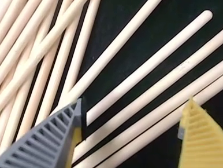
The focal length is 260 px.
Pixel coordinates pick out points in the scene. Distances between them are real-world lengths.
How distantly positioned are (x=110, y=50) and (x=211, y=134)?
6.6cm

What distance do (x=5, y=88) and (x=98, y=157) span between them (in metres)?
0.07

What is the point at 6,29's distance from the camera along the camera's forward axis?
0.491ft

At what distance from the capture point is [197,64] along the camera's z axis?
0.465 ft

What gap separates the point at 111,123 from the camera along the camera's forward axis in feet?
0.47

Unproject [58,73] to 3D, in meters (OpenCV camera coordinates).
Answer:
(-0.030, -0.006, 0.147)

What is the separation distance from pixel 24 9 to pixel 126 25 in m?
0.06

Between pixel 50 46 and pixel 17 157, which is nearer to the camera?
pixel 17 157

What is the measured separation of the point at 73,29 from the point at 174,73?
6.1 centimetres

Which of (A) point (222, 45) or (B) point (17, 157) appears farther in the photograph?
(A) point (222, 45)

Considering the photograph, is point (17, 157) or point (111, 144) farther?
point (111, 144)

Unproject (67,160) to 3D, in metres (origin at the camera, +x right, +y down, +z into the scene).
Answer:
(-0.017, 0.029, 0.102)

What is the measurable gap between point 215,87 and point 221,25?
35mm

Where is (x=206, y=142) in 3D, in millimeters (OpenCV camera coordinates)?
(35, 21, 102)

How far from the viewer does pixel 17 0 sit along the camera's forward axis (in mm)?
149

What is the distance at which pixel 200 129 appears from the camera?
11.0cm

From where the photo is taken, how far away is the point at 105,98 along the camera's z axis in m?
0.14

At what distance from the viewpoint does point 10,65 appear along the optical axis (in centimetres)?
14.7

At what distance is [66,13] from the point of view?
5.74 inches

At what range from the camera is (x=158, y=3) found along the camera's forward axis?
0.476ft
